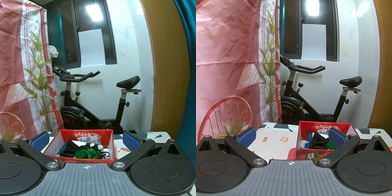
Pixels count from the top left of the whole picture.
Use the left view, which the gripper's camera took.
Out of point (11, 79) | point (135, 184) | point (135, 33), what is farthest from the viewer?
point (135, 33)

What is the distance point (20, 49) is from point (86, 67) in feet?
2.85

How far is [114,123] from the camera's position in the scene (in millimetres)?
1172

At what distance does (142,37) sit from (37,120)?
119.0 cm

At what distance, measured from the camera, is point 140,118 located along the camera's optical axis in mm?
1406

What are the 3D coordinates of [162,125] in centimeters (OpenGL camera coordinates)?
(51.2, -20.7, -77.0)

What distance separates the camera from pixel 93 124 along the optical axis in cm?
123.1

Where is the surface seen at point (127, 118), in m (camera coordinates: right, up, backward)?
(0.396, -0.261, -1.445)

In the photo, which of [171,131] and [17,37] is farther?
[171,131]

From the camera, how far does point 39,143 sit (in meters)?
0.10

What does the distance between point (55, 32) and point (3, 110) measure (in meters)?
1.56

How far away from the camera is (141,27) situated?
2.760ft

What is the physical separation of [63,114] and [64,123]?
12.4 centimetres

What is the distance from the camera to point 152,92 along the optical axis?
0.86 m

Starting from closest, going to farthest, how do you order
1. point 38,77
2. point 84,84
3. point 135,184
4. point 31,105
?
1. point 135,184
2. point 31,105
3. point 38,77
4. point 84,84

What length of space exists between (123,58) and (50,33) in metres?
1.26

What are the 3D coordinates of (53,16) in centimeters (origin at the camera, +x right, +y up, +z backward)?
(-70.3, 142.1, -144.2)

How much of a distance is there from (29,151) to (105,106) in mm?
1388

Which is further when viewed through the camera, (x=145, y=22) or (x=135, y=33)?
(x=135, y=33)

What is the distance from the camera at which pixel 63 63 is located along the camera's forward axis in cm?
160.1

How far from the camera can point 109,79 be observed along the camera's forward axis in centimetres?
136.6

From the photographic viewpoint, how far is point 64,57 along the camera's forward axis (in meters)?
1.59

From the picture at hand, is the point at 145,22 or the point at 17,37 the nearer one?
the point at 17,37
